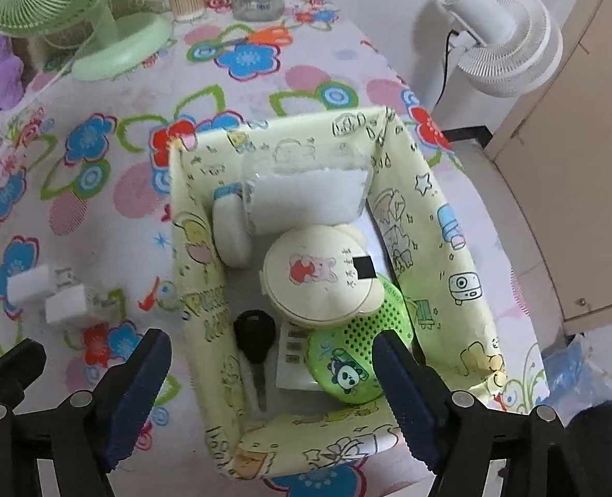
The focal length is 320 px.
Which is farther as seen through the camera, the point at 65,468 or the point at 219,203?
the point at 219,203

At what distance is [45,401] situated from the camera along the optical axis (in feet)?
0.642

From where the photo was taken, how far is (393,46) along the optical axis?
0.679m

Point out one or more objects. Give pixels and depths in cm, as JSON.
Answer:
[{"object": "basket", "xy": [196, 254], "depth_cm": 16.8}, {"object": "cream round case", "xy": [317, 277], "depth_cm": 20.6}, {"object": "plastic bag", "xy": [307, 197], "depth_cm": 20.9}]

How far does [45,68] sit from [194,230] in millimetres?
544

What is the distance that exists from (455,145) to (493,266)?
1.197 metres

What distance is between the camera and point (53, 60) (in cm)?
36.7

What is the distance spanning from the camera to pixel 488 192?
3.898 feet

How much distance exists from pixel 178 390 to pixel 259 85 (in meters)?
0.328

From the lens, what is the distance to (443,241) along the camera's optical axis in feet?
0.574

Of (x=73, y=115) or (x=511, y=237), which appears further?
(x=511, y=237)

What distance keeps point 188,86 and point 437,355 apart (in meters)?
0.378

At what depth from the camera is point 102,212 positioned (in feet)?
0.872

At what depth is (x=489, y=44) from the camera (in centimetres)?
48.5

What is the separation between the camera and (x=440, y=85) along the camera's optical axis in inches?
24.94

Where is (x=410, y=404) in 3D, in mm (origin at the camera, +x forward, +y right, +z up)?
(82, 32, -45)

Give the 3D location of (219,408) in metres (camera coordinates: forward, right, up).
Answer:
(0.133, -0.039, -0.076)

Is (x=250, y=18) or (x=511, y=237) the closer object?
(x=250, y=18)
